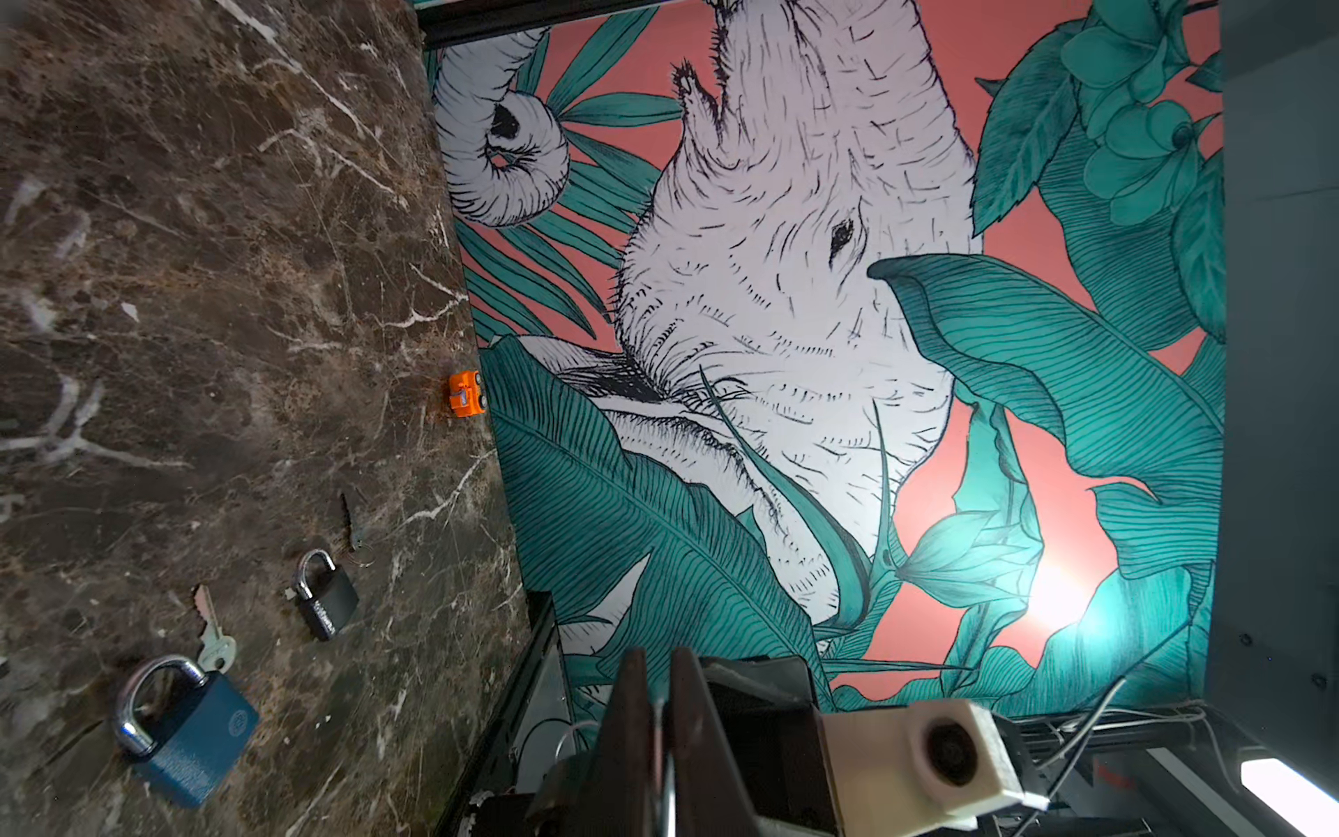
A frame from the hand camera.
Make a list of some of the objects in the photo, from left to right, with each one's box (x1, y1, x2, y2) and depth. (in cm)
blue padlock: [113, 654, 259, 808]; 20.6 cm
silver key: [194, 584, 237, 673]; 23.0 cm
black padlock: [293, 548, 358, 641]; 28.4 cm
orange plastic object: [448, 370, 487, 418]; 47.8 cm

